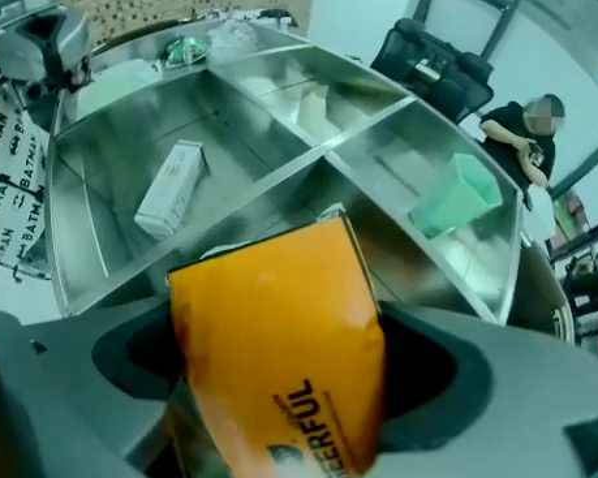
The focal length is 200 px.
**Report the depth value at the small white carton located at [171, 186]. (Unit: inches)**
6.4 in.

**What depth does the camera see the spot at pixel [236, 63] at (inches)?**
7.8 in.

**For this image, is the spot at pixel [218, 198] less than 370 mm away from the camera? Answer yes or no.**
Yes.

